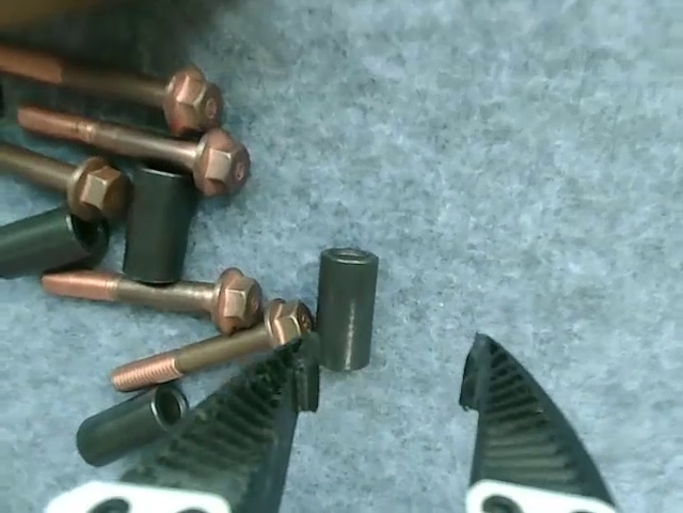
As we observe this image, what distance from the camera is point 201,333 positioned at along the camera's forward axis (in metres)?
0.165

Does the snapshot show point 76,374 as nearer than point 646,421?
No

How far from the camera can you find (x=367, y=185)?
0.148 m

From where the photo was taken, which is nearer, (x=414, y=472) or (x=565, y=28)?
(x=565, y=28)

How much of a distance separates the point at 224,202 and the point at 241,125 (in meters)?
0.025

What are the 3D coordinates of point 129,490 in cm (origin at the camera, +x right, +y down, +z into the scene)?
(-3.4, 3.5, 7.2)

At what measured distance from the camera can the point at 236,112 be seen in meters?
0.148

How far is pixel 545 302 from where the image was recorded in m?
0.148

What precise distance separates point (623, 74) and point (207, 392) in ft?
0.538

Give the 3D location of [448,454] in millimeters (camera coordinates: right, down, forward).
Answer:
(32, 67, 163)

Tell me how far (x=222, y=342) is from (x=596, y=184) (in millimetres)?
123

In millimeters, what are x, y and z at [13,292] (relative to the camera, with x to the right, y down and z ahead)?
(-121, 13, 171)

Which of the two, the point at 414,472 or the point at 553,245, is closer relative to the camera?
the point at 553,245

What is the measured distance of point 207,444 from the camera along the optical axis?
0.283 ft

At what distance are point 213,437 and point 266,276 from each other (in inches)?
2.94

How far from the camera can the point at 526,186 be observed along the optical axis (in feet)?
0.465

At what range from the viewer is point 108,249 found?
0.535ft

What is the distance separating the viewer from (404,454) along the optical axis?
165mm

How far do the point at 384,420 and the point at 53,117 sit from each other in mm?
143

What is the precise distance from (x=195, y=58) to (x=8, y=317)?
4.54 inches

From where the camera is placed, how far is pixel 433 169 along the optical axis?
0.144 meters
